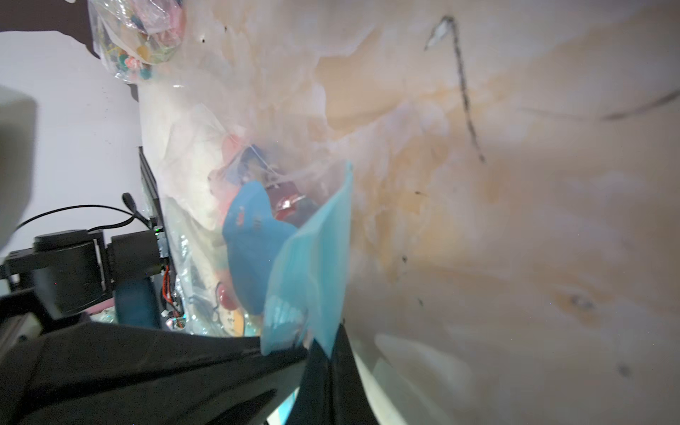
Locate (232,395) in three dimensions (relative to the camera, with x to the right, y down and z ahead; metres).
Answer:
(-0.036, 0.064, 0.086)

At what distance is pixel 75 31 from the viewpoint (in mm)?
420

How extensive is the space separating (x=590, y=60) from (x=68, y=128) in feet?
2.339

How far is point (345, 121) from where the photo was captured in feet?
0.299

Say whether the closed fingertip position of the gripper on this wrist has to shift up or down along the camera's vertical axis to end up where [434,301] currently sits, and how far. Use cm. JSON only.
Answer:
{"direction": "up", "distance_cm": 2.3}

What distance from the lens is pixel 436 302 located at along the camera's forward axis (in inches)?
2.87

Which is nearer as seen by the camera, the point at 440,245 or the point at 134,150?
the point at 440,245

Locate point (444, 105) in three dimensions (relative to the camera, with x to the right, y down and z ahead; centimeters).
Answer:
(3.1, -2.6, 6.5)

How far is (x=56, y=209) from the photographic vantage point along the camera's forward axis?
0.500 m

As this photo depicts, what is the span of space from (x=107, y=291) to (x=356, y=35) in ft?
1.332

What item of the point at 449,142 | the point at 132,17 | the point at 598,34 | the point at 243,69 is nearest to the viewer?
the point at 598,34

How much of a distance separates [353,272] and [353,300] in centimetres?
1.1

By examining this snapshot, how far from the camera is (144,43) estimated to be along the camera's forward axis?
247 millimetres

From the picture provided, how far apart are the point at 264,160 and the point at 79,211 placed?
649mm

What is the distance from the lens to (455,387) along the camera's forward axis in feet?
0.235

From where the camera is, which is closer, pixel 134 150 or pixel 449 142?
pixel 449 142

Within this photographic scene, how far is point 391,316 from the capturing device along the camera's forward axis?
8.6 cm

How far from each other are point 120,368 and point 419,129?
0.376 ft

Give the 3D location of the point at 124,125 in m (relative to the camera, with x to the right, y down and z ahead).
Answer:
(-0.449, -0.162, 0.515)

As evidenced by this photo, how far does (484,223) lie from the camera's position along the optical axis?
0.201ft

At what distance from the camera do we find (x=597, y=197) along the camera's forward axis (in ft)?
0.153

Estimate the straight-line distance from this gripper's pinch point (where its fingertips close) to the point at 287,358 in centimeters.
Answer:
2.1

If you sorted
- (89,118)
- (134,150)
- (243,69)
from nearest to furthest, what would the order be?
1. (243,69)
2. (89,118)
3. (134,150)

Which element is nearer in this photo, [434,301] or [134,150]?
[434,301]

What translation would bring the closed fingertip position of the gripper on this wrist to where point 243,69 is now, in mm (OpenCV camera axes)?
(-54, -128, 49)

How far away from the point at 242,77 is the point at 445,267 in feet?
0.485

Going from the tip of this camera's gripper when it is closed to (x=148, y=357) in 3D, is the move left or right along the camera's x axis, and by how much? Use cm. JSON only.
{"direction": "left", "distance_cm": 6.2}
